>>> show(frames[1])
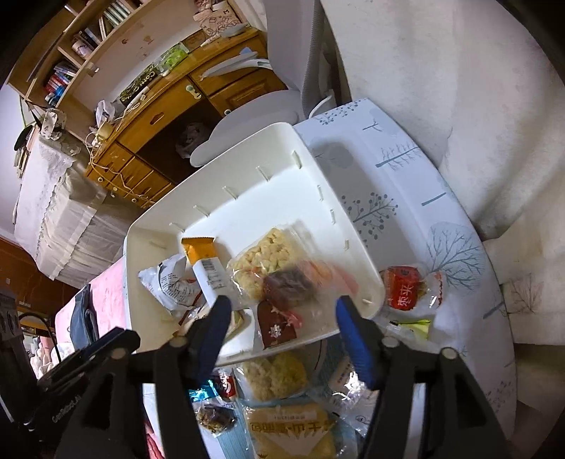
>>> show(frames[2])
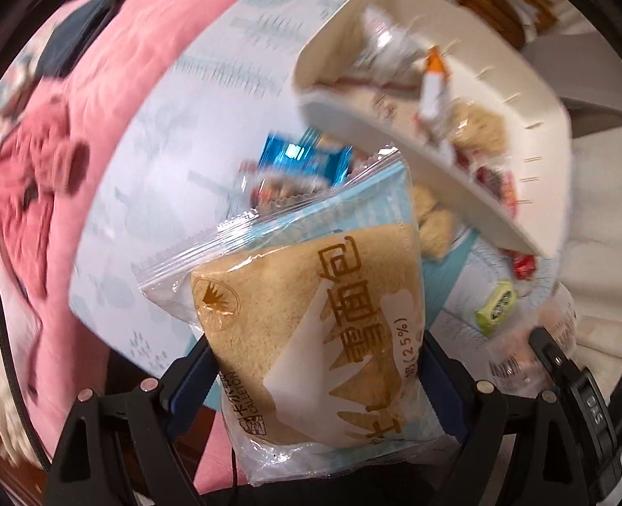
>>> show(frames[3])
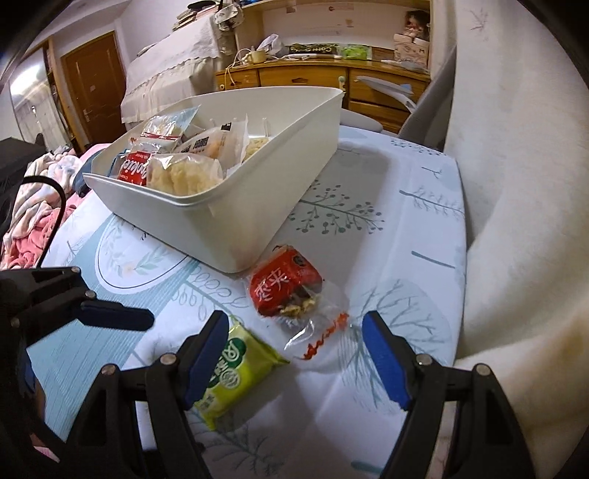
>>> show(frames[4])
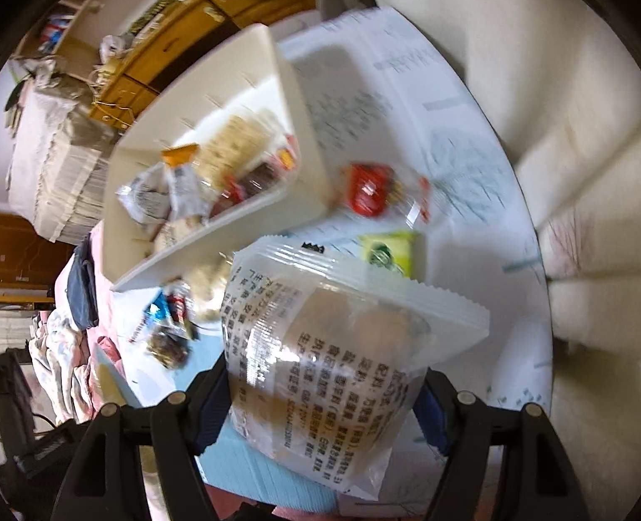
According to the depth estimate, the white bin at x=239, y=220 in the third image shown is 136 millimeters from the camera.
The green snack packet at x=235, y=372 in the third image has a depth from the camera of 118 millimeters.
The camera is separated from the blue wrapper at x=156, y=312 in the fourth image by 262 millimeters.
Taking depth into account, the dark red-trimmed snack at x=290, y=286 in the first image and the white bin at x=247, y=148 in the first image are 185 millimeters apart.
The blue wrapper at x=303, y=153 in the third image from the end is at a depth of 198 millimeters.
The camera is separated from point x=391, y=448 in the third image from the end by 93 millimeters.
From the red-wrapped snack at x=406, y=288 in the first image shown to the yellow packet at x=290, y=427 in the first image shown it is 209 millimeters.
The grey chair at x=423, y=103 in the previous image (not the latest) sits 300 millimeters from the camera.
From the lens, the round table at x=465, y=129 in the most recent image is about 181 millimeters away.
